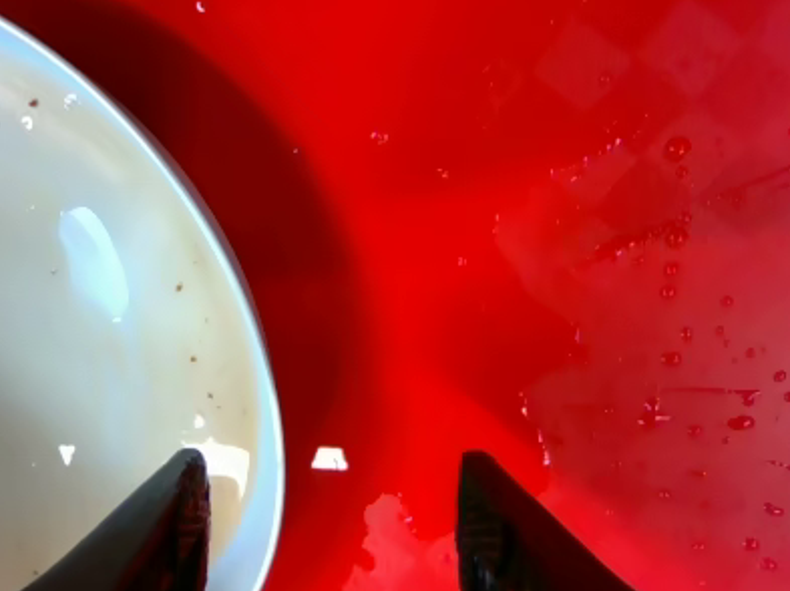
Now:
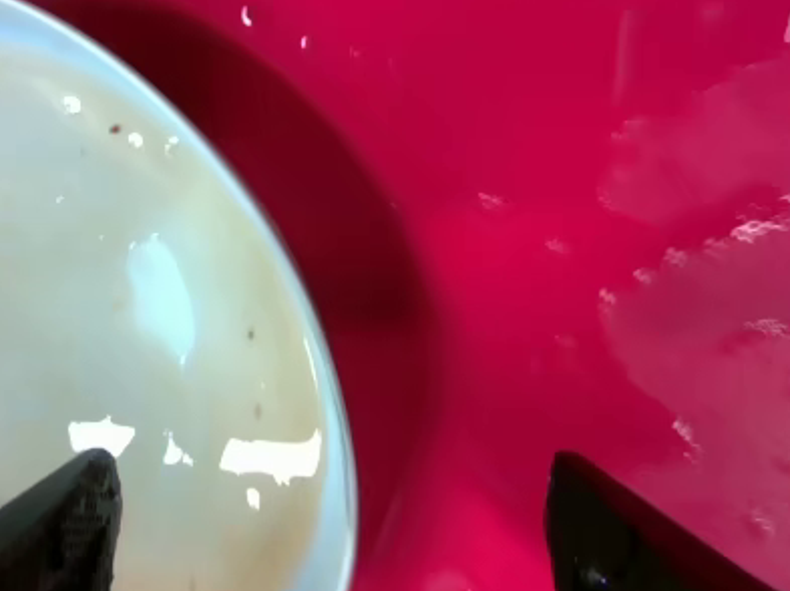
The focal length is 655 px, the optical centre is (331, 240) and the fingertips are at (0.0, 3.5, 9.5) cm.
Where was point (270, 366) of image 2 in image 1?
[199, 314]
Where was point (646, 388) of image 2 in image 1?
[540, 302]
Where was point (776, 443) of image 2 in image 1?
[660, 339]
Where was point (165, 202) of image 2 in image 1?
[87, 168]
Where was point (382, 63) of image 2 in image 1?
[273, 19]
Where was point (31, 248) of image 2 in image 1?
out of view
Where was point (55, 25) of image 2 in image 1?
out of view
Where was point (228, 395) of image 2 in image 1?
[162, 344]
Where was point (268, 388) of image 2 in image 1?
[199, 334]
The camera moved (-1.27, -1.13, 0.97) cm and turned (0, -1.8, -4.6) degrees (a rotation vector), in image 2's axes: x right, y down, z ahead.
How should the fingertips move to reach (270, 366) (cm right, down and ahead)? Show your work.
Same point in image 1: (199, 314)
Lens distortion: small
With the camera's turn undone = (199, 314) rotated by (0, 1.8, 4.6) degrees = (215, 304)
Disparity in y = 304 - 366 = -62 px
Pixels from centre = 304 - 240 = 64 px
Depth = (focal length · move down - pixels from centre · move ahead) / disparity = (655 · (-1.13) - 64 · 0.97) / (-62) = (-740.15 - 62.08) / (-62) = -802.23 / (-62) = 12.9 cm
Right of the camera = (x - centre x) · depth / focal length = (270 - 331) · 12.9 / 655 = -1.2 cm
Down from the camera = (y - centre y) · depth / focal length = (366 - 240) · 12.9 / 655 = 2.5 cm
Offset = (right, down, depth) - fingertips = (-1.2, 2.5, 12.9) - (0.0, 3.5, 9.5) = (-1.2, -1.0, 3.4) cm
Between the fingers? no
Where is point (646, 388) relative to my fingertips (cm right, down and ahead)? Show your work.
Same point in image 1: (540, 302)
Lens distortion: small
With the camera's turn undone = (540, 302) rotated by (0, 1.8, 4.6) degrees = (557, 320)
Disparity in x = 557 - 646 = -89 px
Pixels from centre = 557 - 331 = 226 px
Depth = (focal length · move right - pixels from centre · move ahead) / disparity = (655 · (-1.27) - 226 · 0.97) / (-89) = (-831.85 - 219.22) / (-89) = -1051.07 / (-89) = 11.8 cm
Right of the camera = (x - centre x) · depth / focal length = (646 - 331) · 11.8 / 655 = 5.7 cm
Down from the camera = (y - centre y) · depth / focal length = (388 - 240) · 11.8 / 655 = 2.7 cm
Offset = (right, down, depth) - fingertips = (5.7, 2.7, 11.8) - (0.0, 3.5, 9.5) = (5.7, -0.8, 2.3) cm
Between the fingers? no
